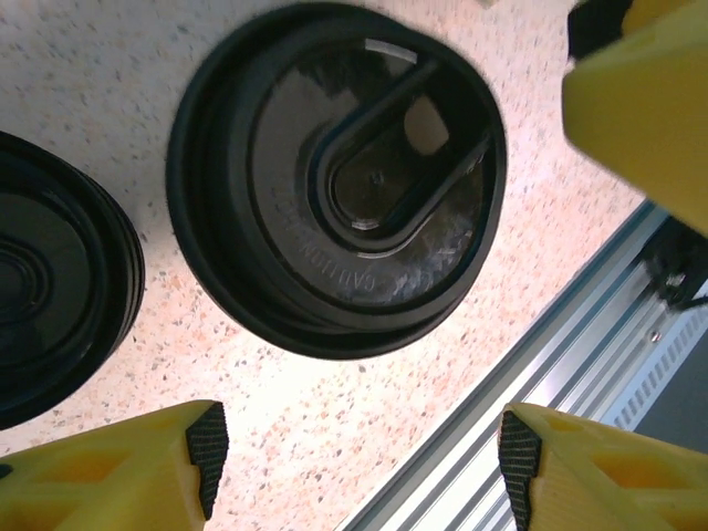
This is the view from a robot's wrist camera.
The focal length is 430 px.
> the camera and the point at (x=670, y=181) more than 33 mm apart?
yep
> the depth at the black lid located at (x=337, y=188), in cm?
10 cm
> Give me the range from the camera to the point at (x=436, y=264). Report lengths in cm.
11 cm
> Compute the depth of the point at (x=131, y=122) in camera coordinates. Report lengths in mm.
188 mm
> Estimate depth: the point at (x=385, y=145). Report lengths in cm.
10 cm
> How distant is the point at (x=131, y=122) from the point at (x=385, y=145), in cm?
14 cm
